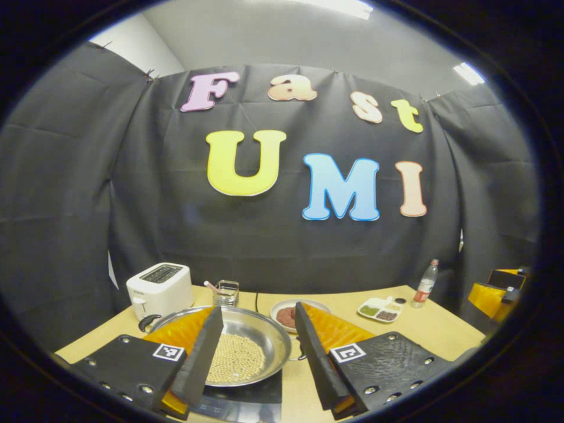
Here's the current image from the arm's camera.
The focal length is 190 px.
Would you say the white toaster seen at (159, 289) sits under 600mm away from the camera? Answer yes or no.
yes
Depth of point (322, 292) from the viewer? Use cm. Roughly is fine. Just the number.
82
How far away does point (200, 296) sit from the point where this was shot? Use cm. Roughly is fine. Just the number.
63
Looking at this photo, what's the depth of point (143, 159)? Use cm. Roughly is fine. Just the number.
72
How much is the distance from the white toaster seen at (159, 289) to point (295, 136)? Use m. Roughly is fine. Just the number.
0.85
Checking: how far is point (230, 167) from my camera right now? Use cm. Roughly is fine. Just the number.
77
